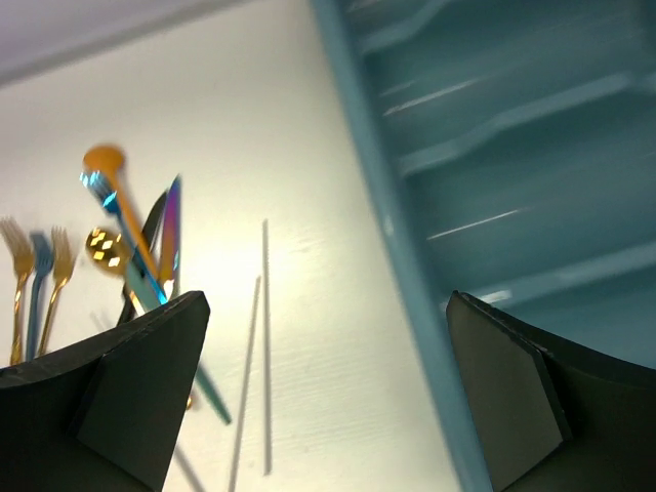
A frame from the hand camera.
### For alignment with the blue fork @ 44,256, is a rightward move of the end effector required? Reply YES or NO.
NO

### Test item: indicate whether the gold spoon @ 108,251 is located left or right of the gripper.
Left

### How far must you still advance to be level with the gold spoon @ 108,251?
18.2 cm

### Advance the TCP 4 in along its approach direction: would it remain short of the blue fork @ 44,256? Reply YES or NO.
YES

